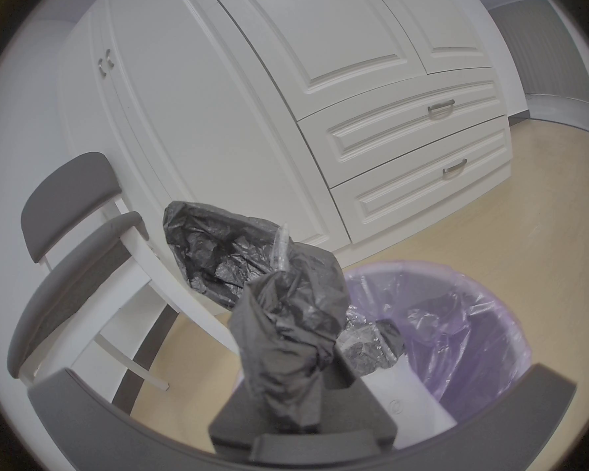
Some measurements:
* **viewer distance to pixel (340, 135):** 14 in
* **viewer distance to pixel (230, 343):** 10 in
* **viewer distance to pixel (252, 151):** 15 in
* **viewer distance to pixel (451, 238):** 15 in
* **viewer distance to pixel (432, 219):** 18 in
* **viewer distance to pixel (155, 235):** 19 in
